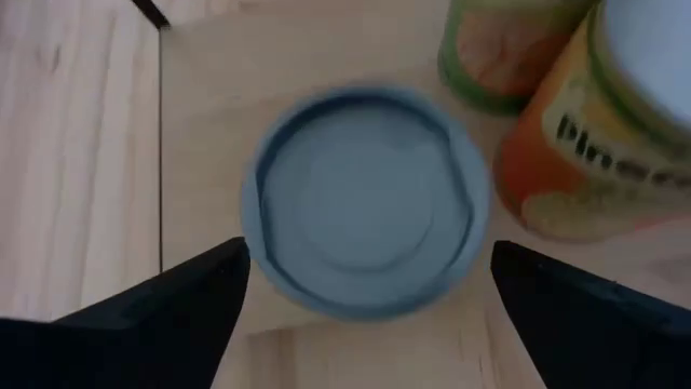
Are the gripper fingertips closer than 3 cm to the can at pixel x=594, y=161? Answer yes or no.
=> No.
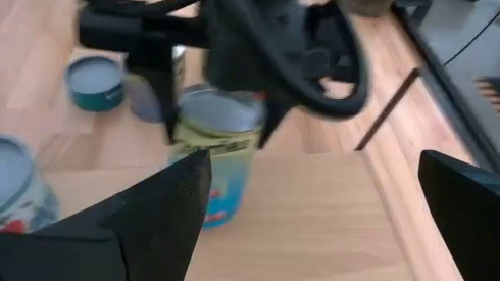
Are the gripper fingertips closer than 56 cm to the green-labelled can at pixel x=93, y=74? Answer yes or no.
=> Yes.
